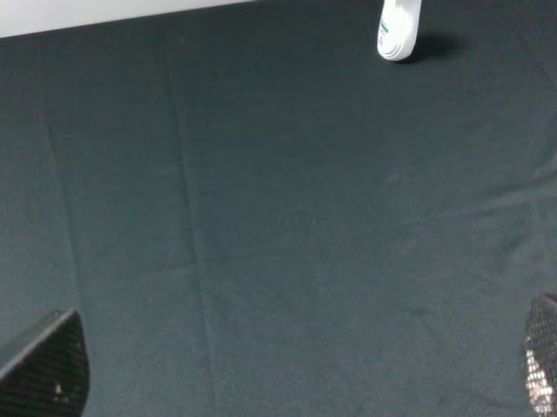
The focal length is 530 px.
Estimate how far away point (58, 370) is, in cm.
9.7
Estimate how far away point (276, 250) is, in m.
0.484
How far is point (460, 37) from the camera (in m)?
0.628
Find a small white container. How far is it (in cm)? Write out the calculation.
Pixel: (399, 30)
Edge pixels: (379, 27), (417, 32)
Apparent span = √((417 − 379)² + (32 − 27)²) = 38 px
Actual span ≈ 4.1 cm
Depth = focal length × actual span ÷ apparent span = 530 × 4.1 ÷ 38 = 57.2 cm
